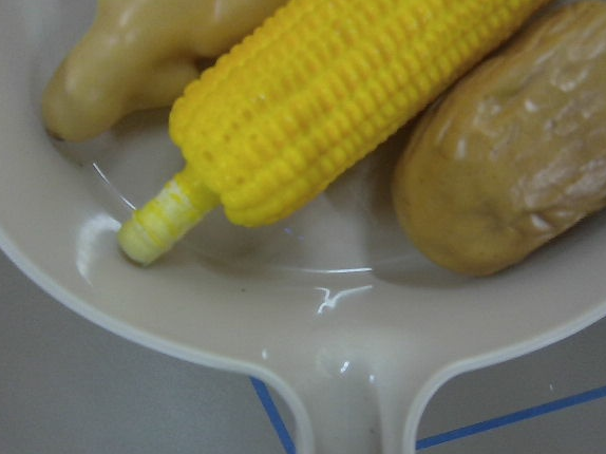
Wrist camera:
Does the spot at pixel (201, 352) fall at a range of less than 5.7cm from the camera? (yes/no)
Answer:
no
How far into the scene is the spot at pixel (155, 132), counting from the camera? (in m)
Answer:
0.166m
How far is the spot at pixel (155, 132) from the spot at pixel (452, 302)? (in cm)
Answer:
11.1cm
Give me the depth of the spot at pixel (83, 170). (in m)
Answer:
0.162m
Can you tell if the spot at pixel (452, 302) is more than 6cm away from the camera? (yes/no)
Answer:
yes
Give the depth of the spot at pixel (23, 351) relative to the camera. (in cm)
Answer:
43.2cm
